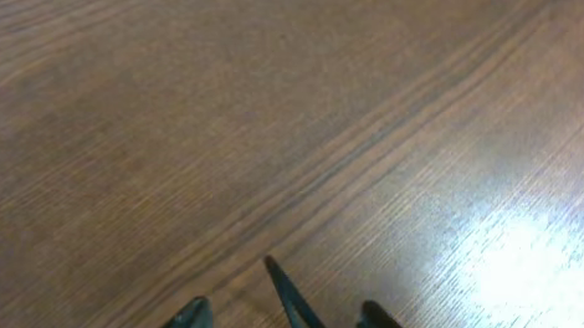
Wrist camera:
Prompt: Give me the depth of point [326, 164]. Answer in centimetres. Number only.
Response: 23.7

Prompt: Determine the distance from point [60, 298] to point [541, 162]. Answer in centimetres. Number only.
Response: 29.8

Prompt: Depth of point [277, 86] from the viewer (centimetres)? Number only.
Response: 24.5

